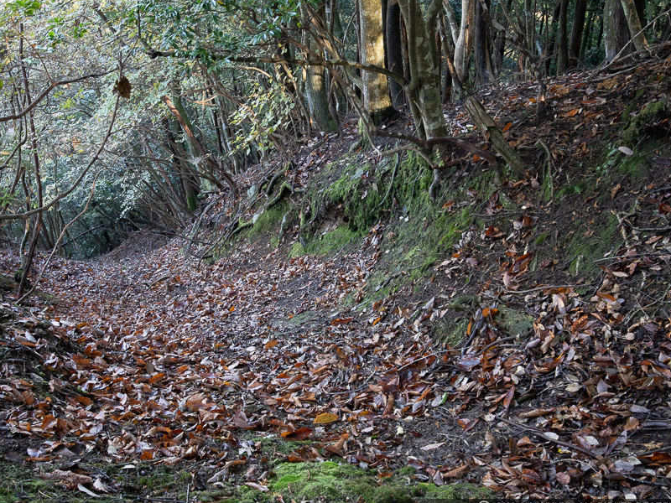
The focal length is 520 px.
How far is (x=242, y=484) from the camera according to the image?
318 cm

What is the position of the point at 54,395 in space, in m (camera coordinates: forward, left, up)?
(3.98, 2.23, -1.14)

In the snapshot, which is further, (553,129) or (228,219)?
(228,219)

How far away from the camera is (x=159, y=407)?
13.7 feet

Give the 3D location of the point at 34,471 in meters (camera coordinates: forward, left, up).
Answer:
(2.76, 1.66, -1.21)

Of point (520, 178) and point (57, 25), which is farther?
point (57, 25)

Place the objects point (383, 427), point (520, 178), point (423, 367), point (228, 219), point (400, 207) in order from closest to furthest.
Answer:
1. point (383, 427)
2. point (423, 367)
3. point (520, 178)
4. point (400, 207)
5. point (228, 219)

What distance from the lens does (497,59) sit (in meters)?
14.6

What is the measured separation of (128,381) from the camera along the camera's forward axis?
4771 millimetres

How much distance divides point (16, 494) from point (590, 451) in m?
3.36

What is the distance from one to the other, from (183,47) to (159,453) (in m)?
5.43

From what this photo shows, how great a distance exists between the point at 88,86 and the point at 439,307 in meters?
12.7

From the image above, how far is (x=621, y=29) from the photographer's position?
813cm

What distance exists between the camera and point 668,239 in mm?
4620

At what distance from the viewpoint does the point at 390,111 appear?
377 inches

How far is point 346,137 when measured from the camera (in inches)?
424

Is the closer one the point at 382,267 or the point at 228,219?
the point at 382,267

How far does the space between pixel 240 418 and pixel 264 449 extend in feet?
1.79

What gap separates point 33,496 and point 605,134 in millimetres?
6217

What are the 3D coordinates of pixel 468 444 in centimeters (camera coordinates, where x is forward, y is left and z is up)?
(385, -97, -142)

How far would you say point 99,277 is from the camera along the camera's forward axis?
47.3 ft

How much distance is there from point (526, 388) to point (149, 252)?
1707cm

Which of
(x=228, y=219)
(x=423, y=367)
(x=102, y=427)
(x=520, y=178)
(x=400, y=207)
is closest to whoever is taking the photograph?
(x=102, y=427)
